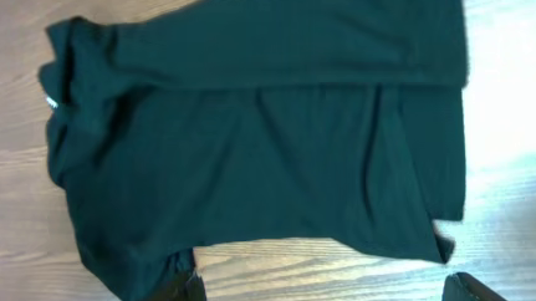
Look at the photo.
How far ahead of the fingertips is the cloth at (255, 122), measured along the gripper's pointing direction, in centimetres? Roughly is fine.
34 cm

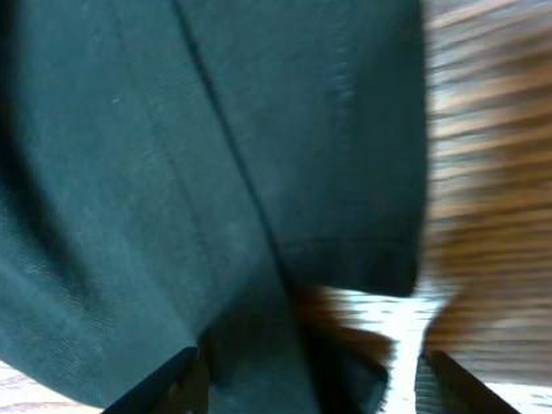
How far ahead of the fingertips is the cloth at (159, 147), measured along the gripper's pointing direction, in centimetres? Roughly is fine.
2 cm

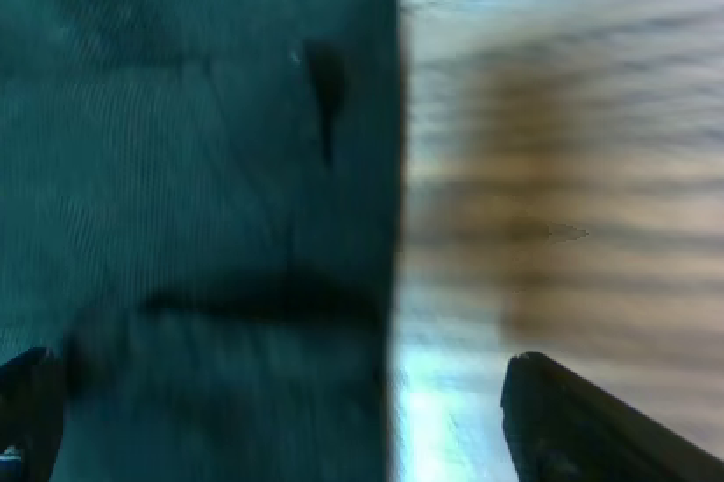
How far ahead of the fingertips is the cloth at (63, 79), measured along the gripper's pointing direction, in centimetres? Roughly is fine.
4 cm

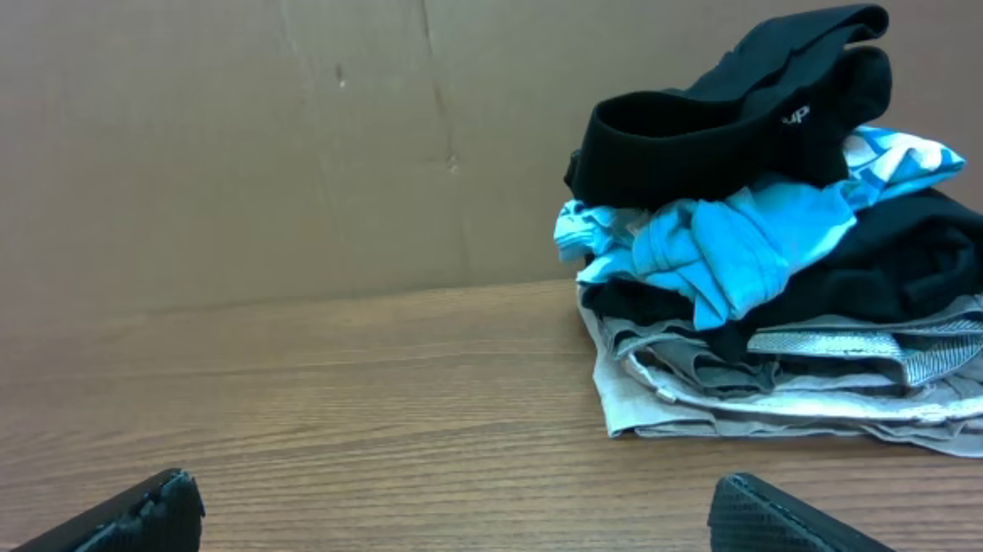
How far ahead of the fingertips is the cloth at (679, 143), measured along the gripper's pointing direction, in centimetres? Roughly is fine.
23 cm

